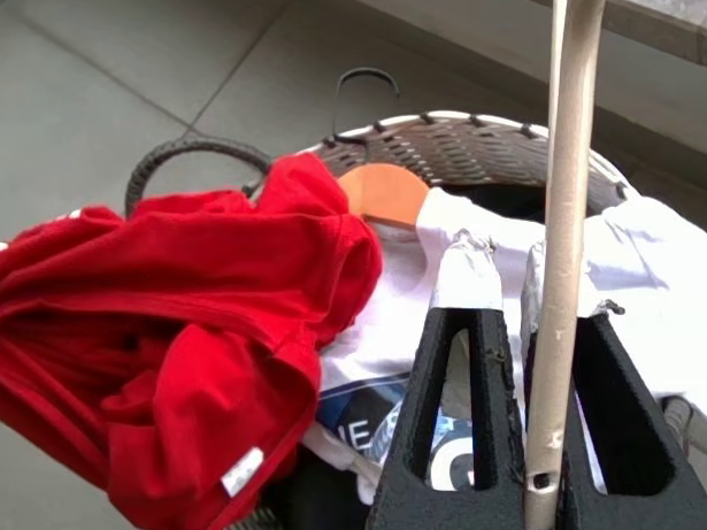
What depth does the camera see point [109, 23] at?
128.5 centimeters, roughly.
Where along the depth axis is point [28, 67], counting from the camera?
Maybe 133.8 centimeters.
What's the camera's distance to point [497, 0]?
Roughly 69.4 centimeters.
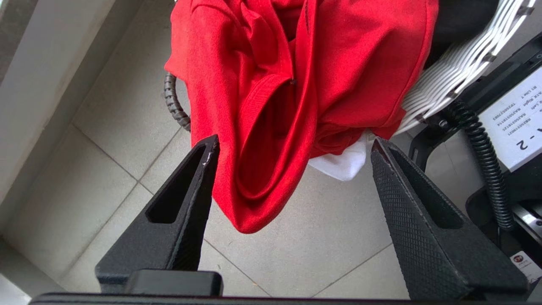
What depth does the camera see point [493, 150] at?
33.8 centimeters, roughly.
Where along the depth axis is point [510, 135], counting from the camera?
Maybe 34.8 centimeters.
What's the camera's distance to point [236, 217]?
Roughly 17.4 centimeters.
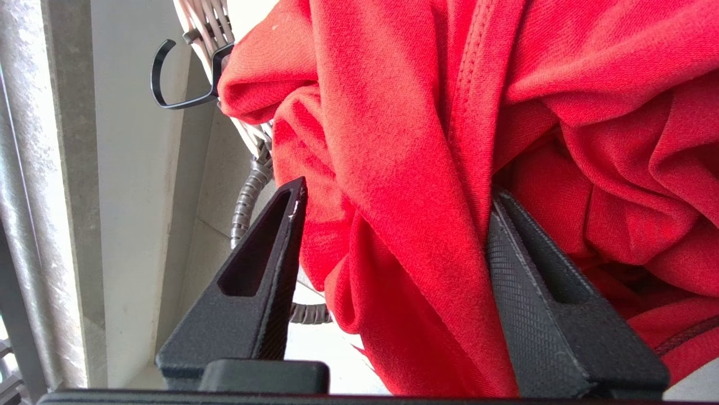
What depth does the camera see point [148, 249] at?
69.3 centimeters, roughly.
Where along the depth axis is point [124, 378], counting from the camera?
Maybe 94.3 centimeters.
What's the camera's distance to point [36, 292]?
Roughly 59.5 centimeters.
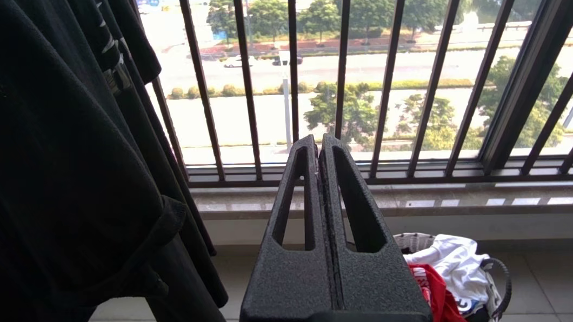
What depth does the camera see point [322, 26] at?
86.3 centimeters, roughly.
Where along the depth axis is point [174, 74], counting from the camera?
Maybe 96.4 centimeters.
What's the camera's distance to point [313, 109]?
Roughly 103.4 centimeters.
